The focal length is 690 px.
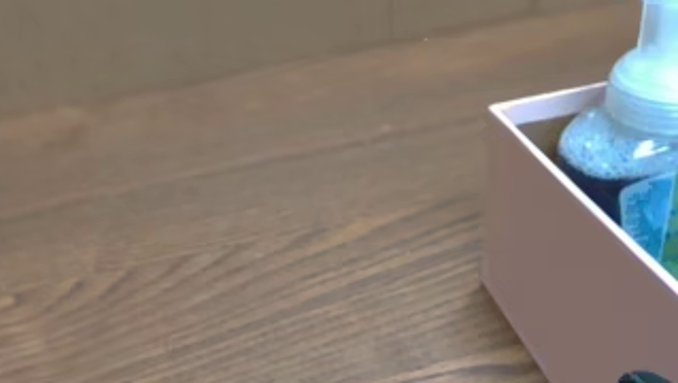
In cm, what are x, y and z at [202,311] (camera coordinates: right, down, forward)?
(-7.2, 6.2, 36.0)

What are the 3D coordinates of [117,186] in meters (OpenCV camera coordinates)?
(-0.154, -0.004, 0.470)

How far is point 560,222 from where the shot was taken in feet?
0.887

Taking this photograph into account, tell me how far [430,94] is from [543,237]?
26.9 cm

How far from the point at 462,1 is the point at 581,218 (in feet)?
1.396

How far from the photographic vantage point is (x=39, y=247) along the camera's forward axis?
416 mm

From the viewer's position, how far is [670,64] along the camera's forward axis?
26.4cm

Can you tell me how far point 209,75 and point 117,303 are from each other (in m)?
0.285

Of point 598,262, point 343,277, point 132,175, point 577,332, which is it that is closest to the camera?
point 598,262

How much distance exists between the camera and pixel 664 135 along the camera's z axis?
270 mm

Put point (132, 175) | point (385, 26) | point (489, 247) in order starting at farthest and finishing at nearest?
point (385, 26) > point (132, 175) > point (489, 247)

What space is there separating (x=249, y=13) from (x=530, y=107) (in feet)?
1.107

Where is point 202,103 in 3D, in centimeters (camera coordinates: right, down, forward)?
(-11.4, -7.3, 56.4)

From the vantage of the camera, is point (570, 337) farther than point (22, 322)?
No

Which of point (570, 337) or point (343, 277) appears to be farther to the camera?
point (343, 277)

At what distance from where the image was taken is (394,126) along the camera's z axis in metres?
0.503

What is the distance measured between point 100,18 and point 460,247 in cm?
35.4

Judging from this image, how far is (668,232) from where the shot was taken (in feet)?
0.948

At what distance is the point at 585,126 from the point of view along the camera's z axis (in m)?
0.287

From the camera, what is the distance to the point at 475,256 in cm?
37.8

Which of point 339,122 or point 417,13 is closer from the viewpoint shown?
point 339,122

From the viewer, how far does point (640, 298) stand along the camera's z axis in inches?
9.15

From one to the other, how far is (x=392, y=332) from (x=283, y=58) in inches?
13.53
